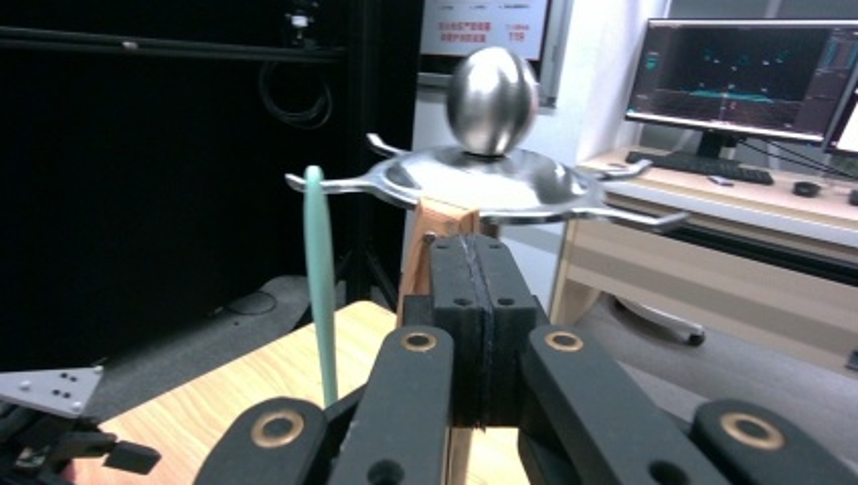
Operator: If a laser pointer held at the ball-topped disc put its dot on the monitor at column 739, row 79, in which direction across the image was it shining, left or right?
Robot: Right.
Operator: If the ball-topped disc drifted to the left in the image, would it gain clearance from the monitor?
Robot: Yes.
